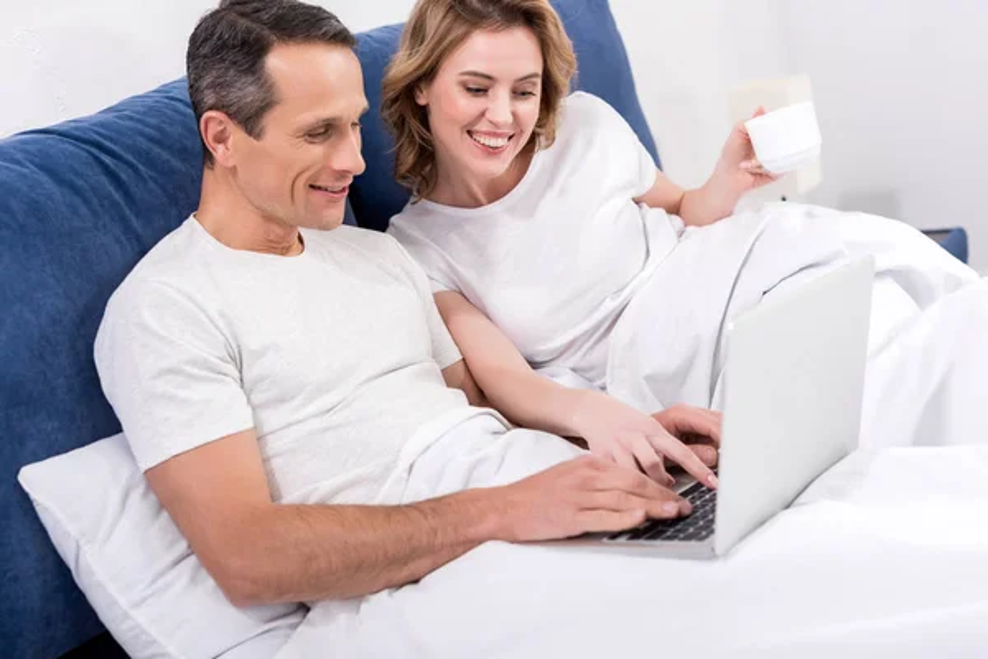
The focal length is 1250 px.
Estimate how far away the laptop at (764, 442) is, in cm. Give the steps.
Endpoints: (869, 258), (646, 556)
Actual size ≈ 35.2 cm
Size in the image = √((869 − 646)² + (556 − 258)²) = 372 px
Distance from the camera = focal length × actual size ÷ size in the image = 1250 × 35.2 ÷ 372 = 118.3 cm
